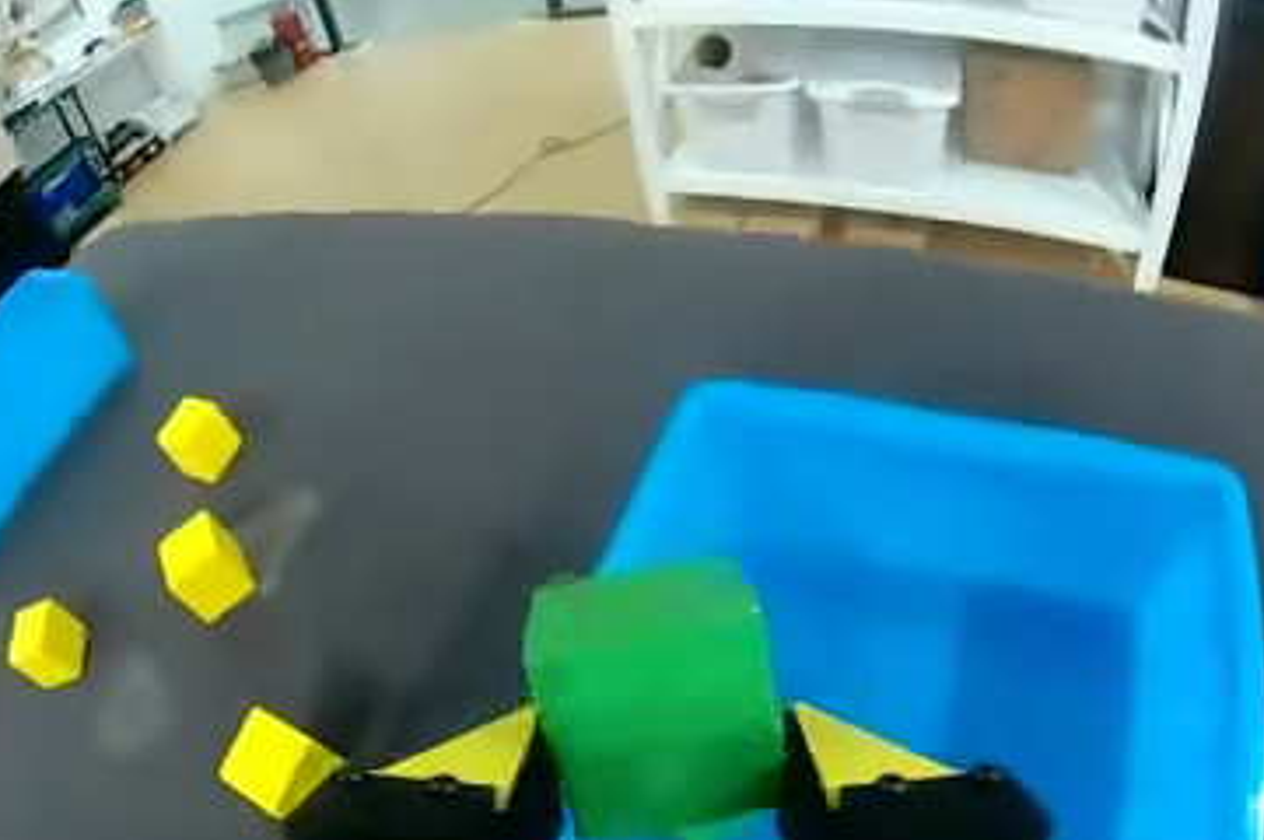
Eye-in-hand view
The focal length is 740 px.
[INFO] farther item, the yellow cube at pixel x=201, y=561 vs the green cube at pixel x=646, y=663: the yellow cube
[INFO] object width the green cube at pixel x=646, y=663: 0.038 meters
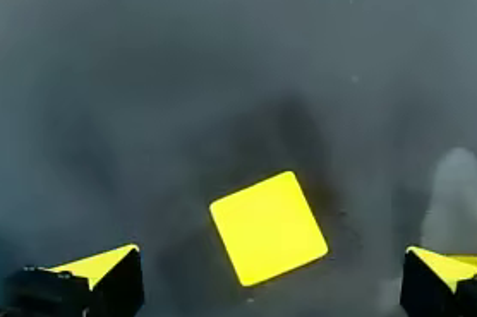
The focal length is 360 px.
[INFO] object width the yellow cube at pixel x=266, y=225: 0.030 meters
